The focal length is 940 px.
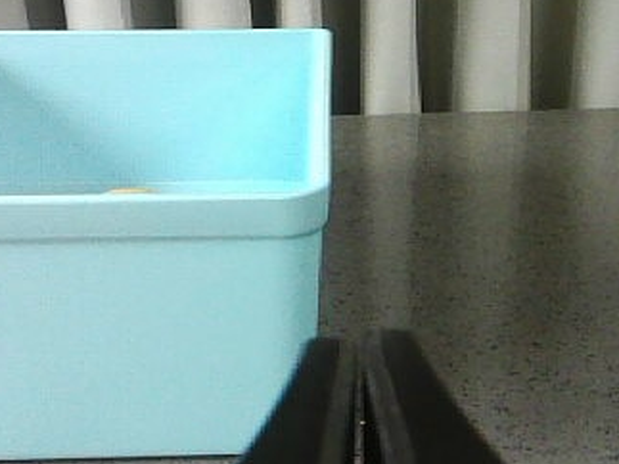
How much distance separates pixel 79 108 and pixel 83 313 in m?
0.318

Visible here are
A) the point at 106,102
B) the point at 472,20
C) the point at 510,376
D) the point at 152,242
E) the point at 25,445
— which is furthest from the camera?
the point at 472,20

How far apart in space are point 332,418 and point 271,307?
22.1cm

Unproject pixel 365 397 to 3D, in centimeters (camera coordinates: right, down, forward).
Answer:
(0.6, 1.9, 10.9)

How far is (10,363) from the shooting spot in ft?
1.065

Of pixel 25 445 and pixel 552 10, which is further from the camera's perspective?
pixel 552 10

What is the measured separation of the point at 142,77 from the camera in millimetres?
598

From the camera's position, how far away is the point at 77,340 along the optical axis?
321 millimetres

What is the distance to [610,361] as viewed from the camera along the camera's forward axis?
1.288 feet

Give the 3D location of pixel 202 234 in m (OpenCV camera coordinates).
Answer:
(-0.034, 0.001, 0.303)

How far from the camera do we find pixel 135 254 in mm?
307

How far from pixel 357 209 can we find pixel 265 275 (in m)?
0.264

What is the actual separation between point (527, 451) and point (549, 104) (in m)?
0.505

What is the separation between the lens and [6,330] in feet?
1.047

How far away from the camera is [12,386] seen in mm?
328

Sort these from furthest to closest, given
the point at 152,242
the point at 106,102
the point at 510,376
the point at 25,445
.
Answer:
the point at 106,102 → the point at 510,376 → the point at 25,445 → the point at 152,242

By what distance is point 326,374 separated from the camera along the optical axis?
0.342 feet

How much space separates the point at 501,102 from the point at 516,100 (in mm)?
13

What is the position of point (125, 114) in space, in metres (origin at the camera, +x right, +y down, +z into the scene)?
(-0.117, -0.076, 0.608)

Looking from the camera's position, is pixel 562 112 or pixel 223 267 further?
pixel 562 112

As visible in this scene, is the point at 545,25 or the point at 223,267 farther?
the point at 545,25

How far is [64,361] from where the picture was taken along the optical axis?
324 mm

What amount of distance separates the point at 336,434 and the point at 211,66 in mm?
521
